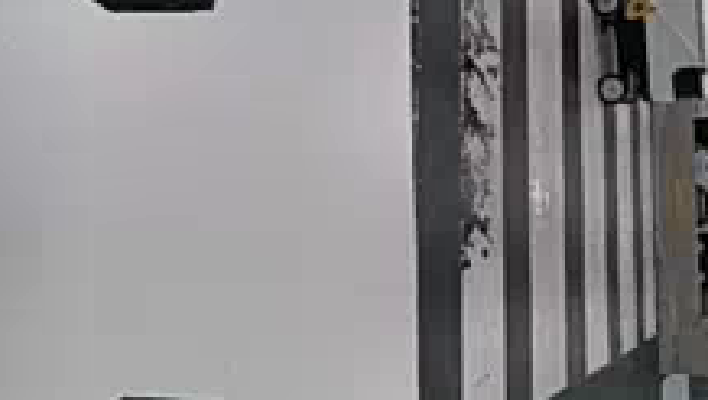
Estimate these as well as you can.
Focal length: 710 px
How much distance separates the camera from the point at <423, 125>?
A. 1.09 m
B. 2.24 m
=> B.
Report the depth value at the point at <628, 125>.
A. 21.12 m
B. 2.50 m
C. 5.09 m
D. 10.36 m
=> C.
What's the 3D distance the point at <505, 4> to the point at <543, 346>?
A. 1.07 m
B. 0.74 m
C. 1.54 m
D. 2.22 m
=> C.
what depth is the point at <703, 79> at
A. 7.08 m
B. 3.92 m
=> B.
